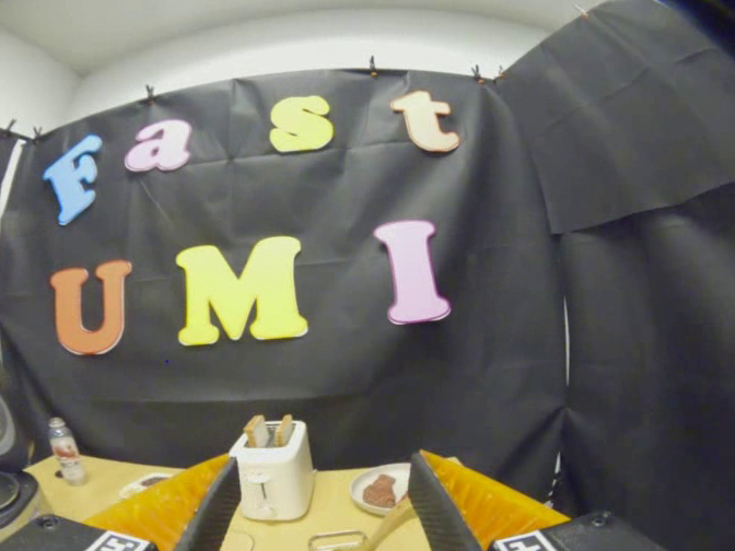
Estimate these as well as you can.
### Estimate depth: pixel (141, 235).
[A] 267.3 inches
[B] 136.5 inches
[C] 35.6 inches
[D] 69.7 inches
[C] 35.6 inches

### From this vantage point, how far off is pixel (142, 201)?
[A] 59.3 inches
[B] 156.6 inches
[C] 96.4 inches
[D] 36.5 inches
[D] 36.5 inches

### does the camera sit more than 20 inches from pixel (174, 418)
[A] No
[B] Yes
[B] Yes

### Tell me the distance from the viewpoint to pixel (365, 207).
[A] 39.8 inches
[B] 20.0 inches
[A] 39.8 inches

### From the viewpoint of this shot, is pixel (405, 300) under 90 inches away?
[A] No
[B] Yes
[B] Yes

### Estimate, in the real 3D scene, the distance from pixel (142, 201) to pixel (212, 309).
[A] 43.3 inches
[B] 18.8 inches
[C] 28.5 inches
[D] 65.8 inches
[B] 18.8 inches

